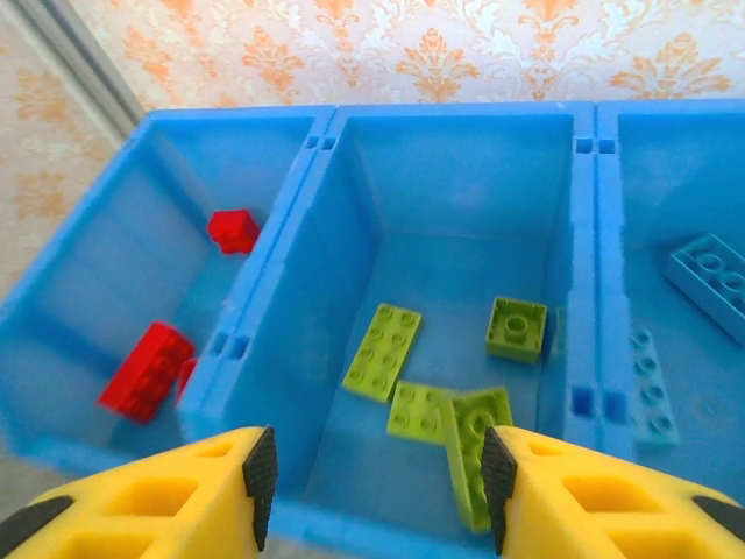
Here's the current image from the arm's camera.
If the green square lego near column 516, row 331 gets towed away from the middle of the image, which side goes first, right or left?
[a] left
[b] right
b
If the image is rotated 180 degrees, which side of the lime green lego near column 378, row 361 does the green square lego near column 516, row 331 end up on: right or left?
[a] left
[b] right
a
